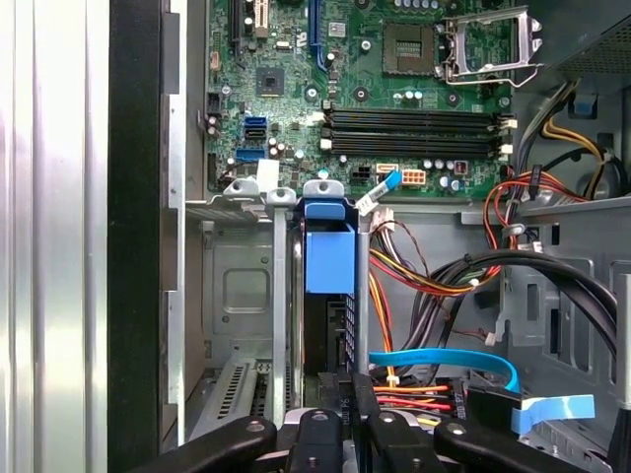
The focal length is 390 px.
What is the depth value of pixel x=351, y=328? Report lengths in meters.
Estimated at 0.174 m.
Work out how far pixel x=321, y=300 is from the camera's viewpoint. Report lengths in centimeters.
It's about 17.0 cm away.
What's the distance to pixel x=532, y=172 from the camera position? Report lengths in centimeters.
Looks like 28.6 cm.
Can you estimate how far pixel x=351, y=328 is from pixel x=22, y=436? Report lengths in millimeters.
About 309 mm apart.
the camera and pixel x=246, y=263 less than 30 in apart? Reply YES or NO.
YES
